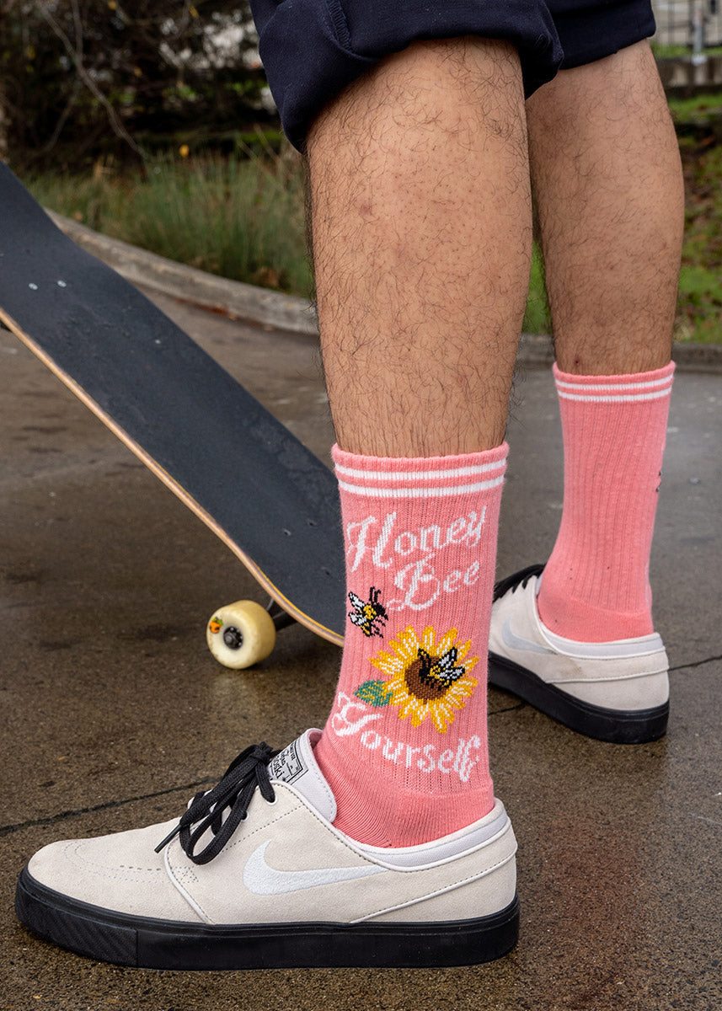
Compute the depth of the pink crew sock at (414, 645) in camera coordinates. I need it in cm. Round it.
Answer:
about 89 centimeters
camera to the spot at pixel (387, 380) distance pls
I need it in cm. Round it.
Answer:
about 86 centimeters
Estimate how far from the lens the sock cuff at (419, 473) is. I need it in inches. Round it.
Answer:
about 34 inches
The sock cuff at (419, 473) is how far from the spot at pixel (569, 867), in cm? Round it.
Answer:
about 30 centimeters
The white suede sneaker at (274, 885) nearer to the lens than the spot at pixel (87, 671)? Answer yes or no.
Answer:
yes
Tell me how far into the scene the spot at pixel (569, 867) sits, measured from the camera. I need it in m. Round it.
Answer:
about 0.98 meters
